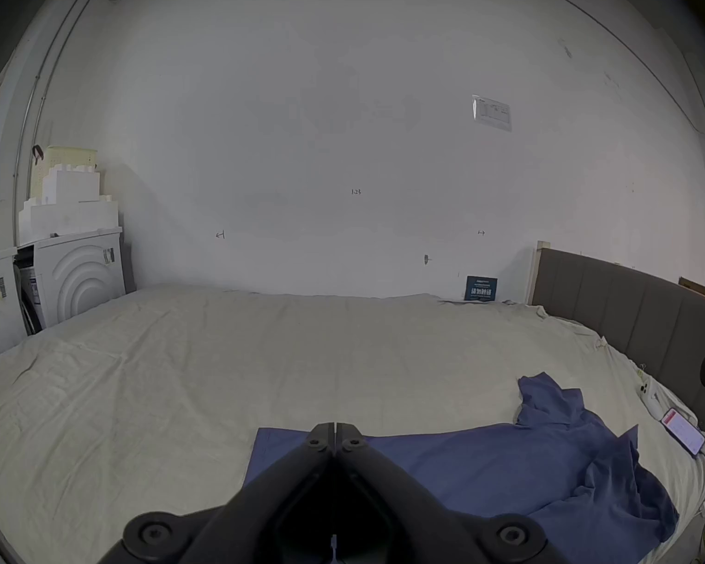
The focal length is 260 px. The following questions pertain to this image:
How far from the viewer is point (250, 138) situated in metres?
1.063

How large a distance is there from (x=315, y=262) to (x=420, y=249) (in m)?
0.487

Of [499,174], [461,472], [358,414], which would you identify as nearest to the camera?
[461,472]

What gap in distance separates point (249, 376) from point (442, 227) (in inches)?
40.74

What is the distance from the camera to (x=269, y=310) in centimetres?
86.8

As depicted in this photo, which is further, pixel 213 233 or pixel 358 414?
pixel 213 233

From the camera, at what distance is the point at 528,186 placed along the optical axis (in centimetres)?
111.9

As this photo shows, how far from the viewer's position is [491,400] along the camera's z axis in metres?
0.431

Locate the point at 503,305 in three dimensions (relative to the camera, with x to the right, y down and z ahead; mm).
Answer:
(703, 94, 1091)

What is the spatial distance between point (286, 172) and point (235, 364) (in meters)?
0.909

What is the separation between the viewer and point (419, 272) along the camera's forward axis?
3.953ft

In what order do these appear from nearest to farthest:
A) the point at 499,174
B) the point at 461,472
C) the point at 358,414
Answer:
the point at 461,472 → the point at 358,414 → the point at 499,174

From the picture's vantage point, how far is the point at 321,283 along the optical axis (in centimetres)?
120.6

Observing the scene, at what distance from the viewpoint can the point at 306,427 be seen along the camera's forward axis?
35.2 centimetres

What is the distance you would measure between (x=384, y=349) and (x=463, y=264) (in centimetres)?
77.2

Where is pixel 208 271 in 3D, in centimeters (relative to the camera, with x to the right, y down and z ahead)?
(-71.7, -6.7, 118.7)

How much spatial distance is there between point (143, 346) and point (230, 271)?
2.334 feet

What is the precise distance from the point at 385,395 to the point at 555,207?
1.413 m

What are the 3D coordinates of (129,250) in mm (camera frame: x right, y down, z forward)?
(-1280, -224, 1148)

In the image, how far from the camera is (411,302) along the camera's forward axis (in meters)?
1.072

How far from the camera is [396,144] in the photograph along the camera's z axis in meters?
1.085

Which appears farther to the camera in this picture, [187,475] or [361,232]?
[361,232]

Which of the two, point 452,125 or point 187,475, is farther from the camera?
point 452,125
